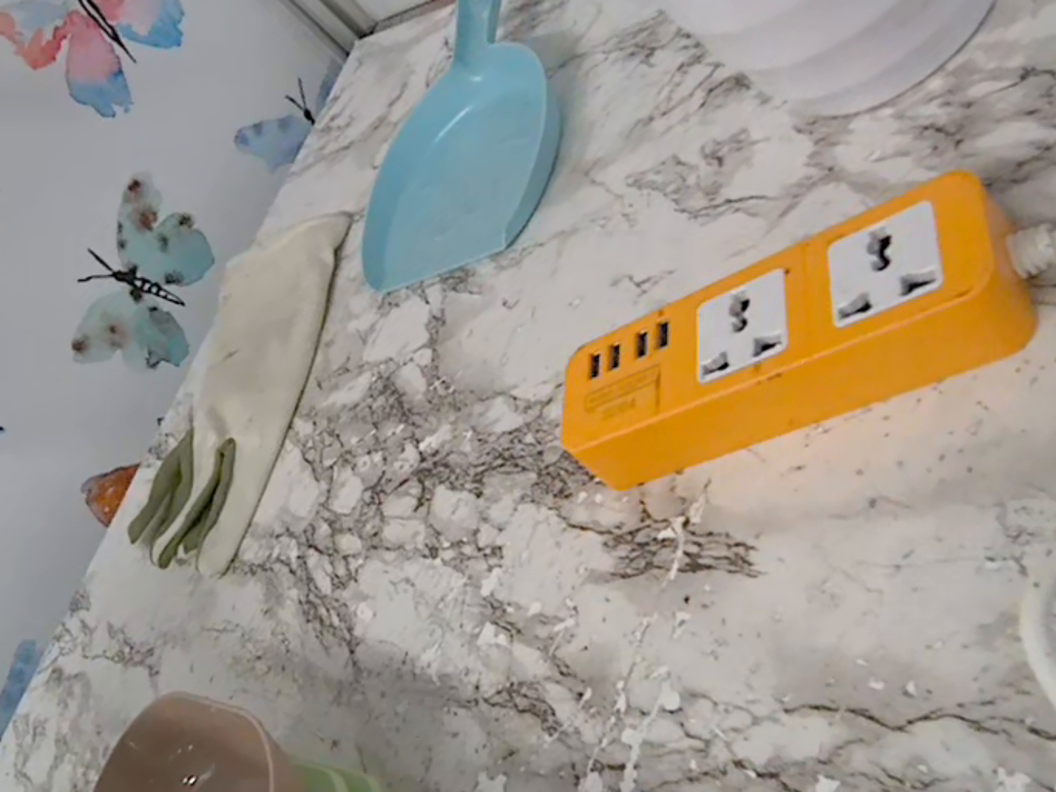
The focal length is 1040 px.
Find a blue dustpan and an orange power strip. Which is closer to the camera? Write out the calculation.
Blue dustpan: at (467, 167), depth ~ 61.0 cm
Orange power strip: at (879, 308), depth ~ 32.2 cm
Depths: 32.2 < 61.0
Closer: orange power strip
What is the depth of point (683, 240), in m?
0.45
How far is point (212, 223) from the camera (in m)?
0.87
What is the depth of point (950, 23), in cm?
36.9
